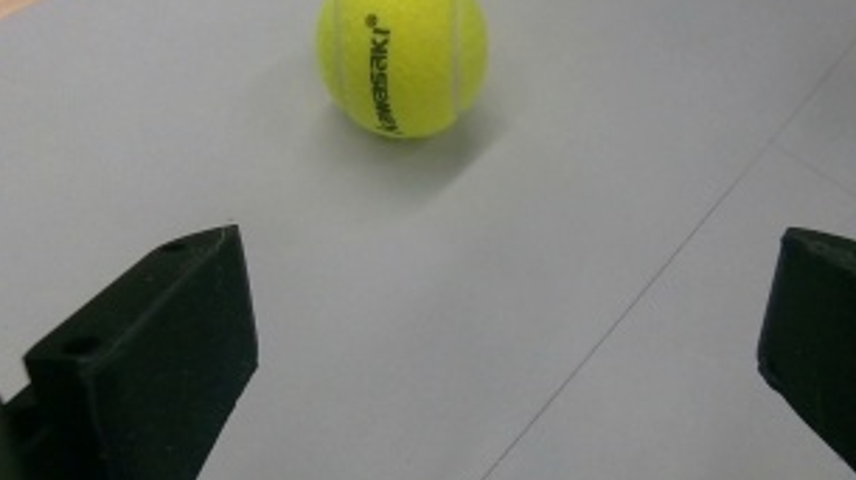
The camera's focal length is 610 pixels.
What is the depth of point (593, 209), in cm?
24.7
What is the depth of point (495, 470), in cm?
19.3
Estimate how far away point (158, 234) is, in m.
0.22
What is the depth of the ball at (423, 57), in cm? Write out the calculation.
Actual size ~ 6.2 cm
Edge pixels: (318, 57), (486, 57)
Apparent size = 486 - 318 = 168 px
Distance from the camera = focal length * actual size / apparent size = 610 * 6.2 / 168 = 22.5 cm
